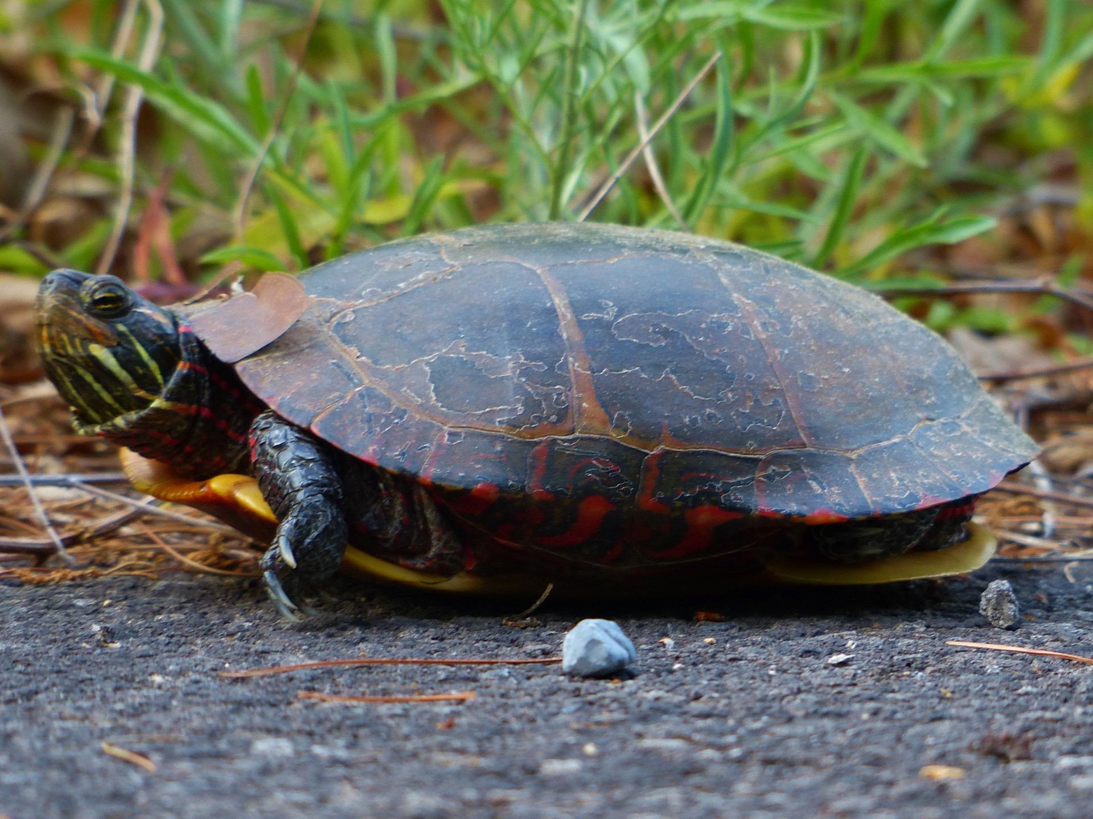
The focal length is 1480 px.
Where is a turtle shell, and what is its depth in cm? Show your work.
Position in the image: (628, 382)
Endpoints: (214, 349), (1034, 447)
Size in the image = √((1034 − 214)² + (447 − 349)²) = 826 px
True size ≈ 16.5 cm
Depth = focal length × true size / size in the image = 1480 × 16.5 / 826 = 29.6 cm
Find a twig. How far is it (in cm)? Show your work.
Position in the image: (387, 664)
Endpoints: (217, 674), (561, 661)
Size in the image = √((561 − 217)² + (674 − 661)²) = 344 px
True size ≈ 5.9 cm
Depth = focal length × true size / size in the image = 1480 × 5.9 / 344 = 25.4 cm
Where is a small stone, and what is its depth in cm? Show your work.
Position in the image: (596, 649)
Endpoints: (562, 652), (633, 645)
Size in the image = √((633 − 562)² + (652 − 645)²) = 71 px
True size ≈ 1.2 cm
Depth = focal length × true size / size in the image = 1480 × 1.2 / 71 = 25.0 cm
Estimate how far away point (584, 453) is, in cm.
28.6
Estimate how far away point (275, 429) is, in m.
0.288
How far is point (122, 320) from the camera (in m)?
0.296
